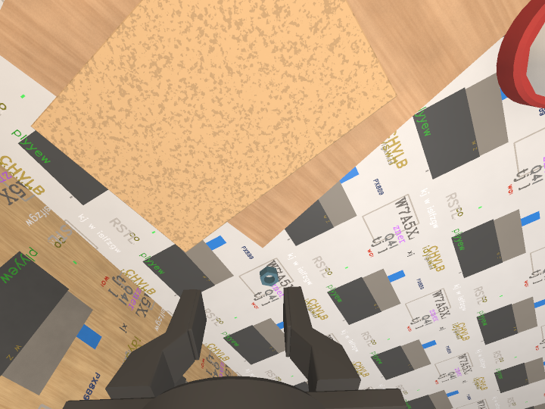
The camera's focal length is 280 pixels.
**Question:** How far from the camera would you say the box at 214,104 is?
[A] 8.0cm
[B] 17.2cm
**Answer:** B

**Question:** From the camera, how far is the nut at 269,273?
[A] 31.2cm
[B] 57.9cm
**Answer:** A

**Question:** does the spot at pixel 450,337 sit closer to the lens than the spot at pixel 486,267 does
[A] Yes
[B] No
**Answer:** B

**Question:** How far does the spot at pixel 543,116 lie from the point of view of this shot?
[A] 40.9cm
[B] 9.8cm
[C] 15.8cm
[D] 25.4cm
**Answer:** D

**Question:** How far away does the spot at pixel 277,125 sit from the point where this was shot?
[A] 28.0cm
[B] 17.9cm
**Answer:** B

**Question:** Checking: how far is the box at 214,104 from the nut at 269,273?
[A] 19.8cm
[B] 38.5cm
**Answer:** A

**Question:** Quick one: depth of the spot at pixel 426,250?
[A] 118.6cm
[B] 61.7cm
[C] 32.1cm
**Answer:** C

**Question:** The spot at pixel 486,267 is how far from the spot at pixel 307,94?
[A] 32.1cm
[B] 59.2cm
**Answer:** A

